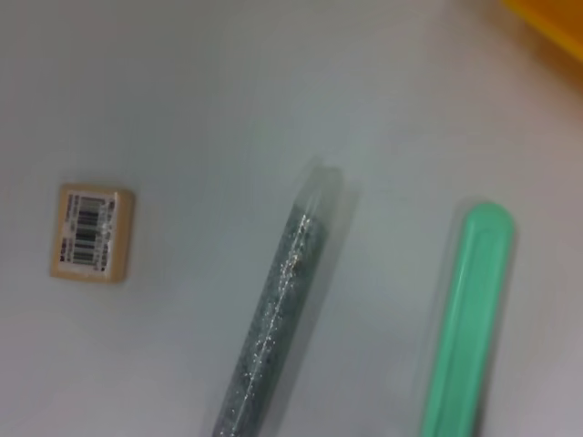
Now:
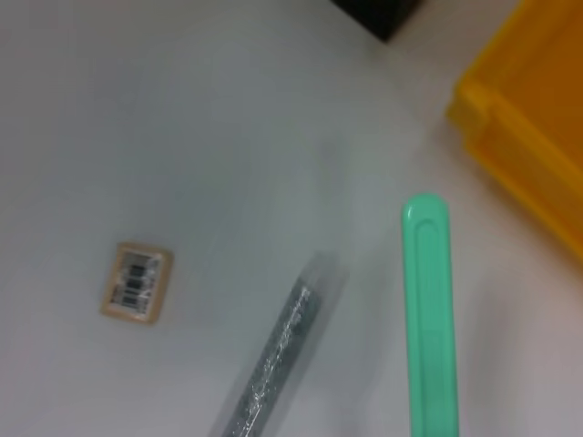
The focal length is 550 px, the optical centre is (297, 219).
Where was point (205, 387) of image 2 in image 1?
[193, 352]
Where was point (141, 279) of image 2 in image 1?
[95, 228]
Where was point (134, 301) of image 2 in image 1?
[89, 257]
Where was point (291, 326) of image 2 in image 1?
[291, 266]
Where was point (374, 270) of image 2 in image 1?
[392, 183]
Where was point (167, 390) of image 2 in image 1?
[146, 360]
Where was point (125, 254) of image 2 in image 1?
[71, 198]
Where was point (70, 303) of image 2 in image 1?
[14, 267]
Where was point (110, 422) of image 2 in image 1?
[84, 405]
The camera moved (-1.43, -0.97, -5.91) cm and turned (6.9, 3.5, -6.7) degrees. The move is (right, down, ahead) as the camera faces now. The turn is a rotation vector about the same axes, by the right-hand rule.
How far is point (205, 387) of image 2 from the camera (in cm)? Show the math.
Same point in image 1: (193, 352)
Lens distortion: small
Corrected for the turn = (193, 352) rotated by (-6.9, -3.5, 6.7) degrees = (134, 411)
Parallax in x = 134 - 205 = -71 px
Pixels from centre = 134 - 297 = -163 px
Depth = (focal length × move right - pixels from centre × move ahead) / parallax = (550 × (-1.43) - (-163) × (-5.91)) / (-71) = (-786.5 - 963.33) / (-71) = -1749.83 / (-71) = 24.6 cm
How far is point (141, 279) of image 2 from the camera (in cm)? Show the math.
Same point in image 1: (95, 228)
Lens distortion: small
Corrected for the turn = (95, 228) rotated by (-6.9, -3.5, 6.7) degrees = (51, 269)
Parallax in x = 51 - 141 = -90 px
Pixels from centre = 51 - 297 = -246 px
Depth = (focal length × move right - pixels from centre × move ahead) / parallax = (550 × (-1.43) - (-246) × (-5.91)) / (-90) = (-786.5 - 1453.86) / (-90) = -2240.36 / (-90) = 24.9 cm
